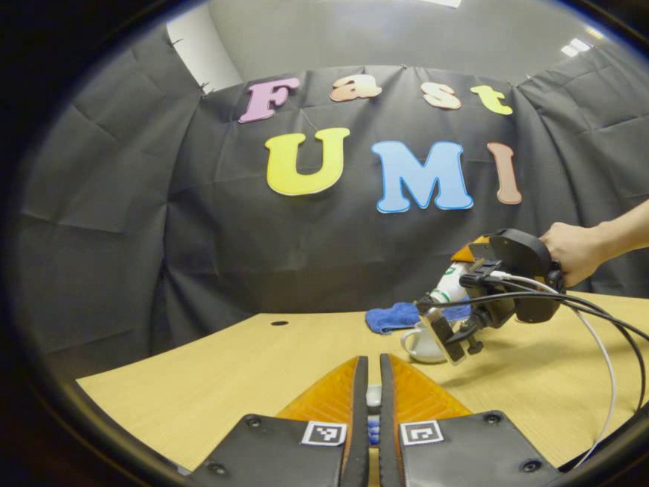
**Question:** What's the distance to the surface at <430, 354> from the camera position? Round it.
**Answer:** around 33 cm

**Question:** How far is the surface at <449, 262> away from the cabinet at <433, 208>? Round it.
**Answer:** I can't spot any cabinet.

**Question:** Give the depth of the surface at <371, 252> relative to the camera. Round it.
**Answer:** around 81 cm

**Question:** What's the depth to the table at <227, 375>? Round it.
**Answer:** around 35 cm

